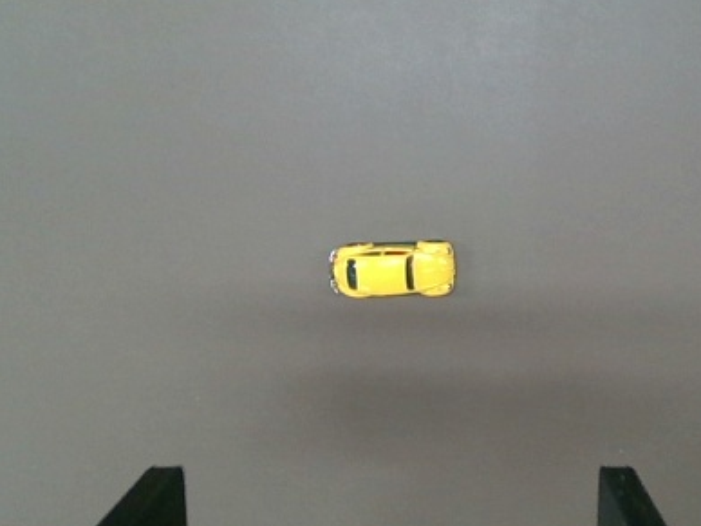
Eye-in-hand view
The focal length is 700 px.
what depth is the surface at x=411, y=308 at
63.3 centimetres
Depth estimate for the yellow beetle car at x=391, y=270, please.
59.4 centimetres
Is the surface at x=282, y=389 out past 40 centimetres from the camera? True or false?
true
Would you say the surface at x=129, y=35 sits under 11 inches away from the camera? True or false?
false
